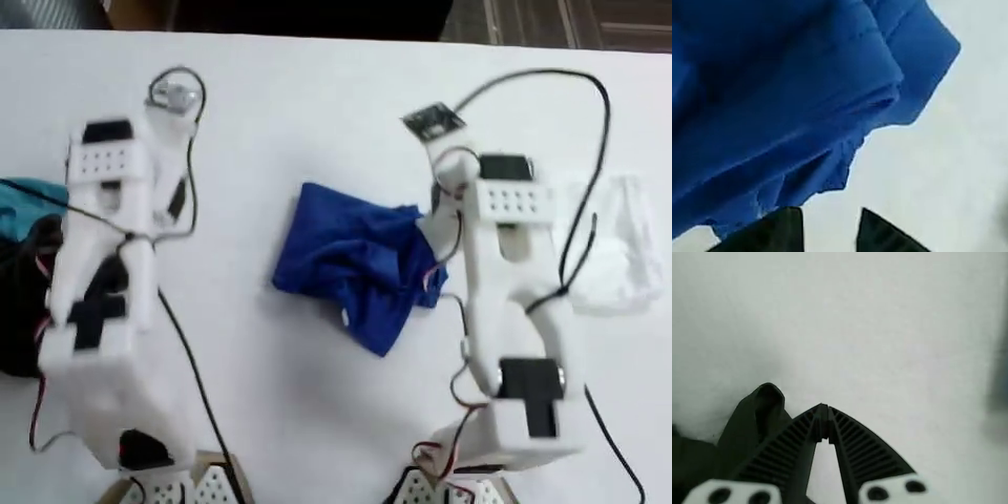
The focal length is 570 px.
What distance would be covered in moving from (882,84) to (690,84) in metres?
0.051

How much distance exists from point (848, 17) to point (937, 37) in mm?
28

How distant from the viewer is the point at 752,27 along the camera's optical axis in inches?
5.73

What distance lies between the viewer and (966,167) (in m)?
0.189

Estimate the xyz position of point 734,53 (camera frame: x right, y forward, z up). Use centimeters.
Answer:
(-2.7, 14.8, 1.8)

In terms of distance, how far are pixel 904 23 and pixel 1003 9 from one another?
0.041 metres

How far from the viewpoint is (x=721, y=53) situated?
148 mm

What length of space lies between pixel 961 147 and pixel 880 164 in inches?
1.06

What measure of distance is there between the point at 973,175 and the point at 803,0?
3.37 inches

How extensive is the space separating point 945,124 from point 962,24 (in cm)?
3.1

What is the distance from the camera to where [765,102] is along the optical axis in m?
0.142

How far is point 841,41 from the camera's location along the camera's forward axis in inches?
5.45

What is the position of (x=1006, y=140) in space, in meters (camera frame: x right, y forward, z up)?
(0.054, 0.186, -0.005)

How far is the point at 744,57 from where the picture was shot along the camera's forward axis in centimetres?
14.8

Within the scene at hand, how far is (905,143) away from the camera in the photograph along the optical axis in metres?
0.186

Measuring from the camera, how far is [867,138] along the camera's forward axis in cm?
18.4

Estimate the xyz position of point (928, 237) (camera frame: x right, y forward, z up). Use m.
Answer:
(0.030, 0.196, -0.038)

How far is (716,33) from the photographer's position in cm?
14.7
